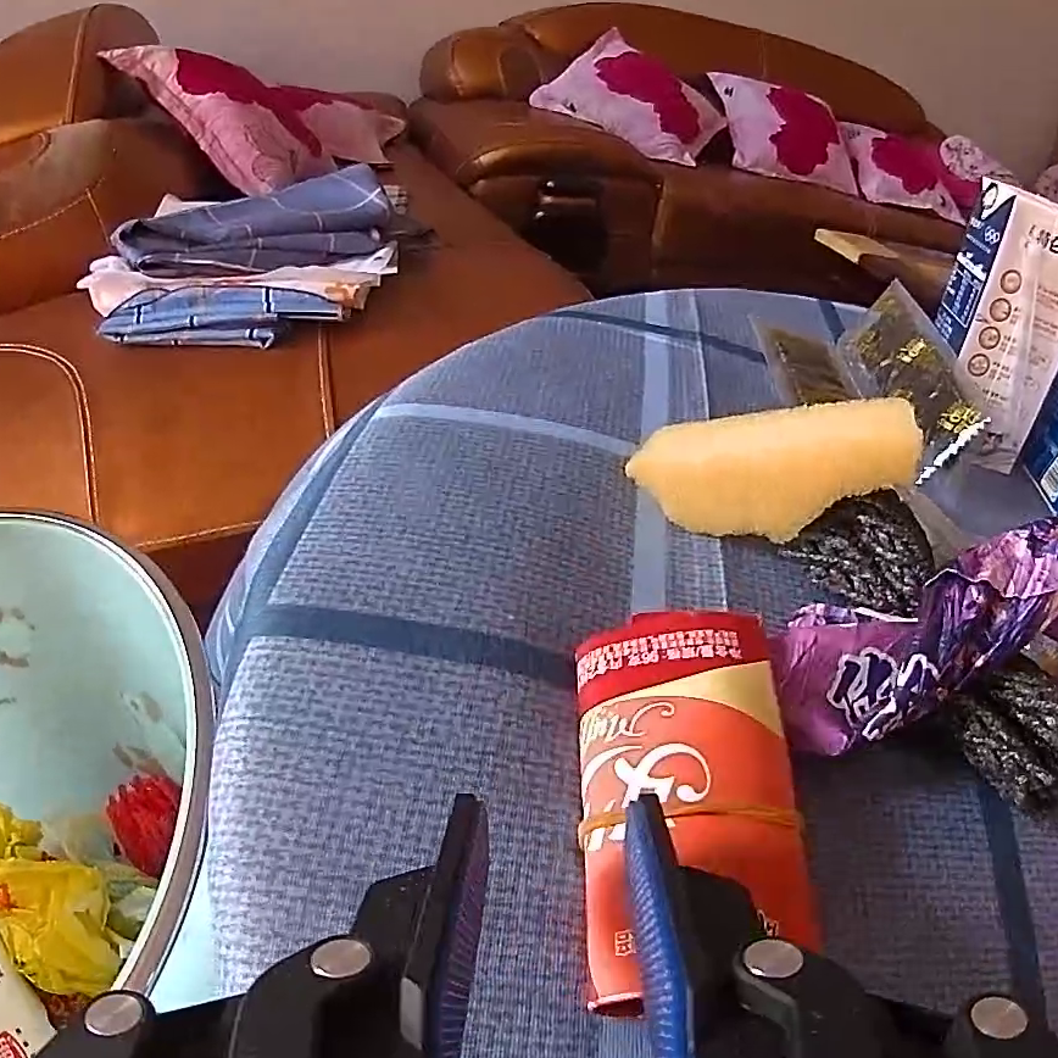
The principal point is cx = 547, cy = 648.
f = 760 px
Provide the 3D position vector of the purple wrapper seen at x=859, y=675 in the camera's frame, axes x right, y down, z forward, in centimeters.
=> (7.3, 1.0, 17.0)
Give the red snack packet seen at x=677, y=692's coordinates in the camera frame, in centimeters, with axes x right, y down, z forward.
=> (2.6, 1.3, 15.5)
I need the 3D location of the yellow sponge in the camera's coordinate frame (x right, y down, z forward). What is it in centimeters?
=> (6.2, -4.7, 21.1)
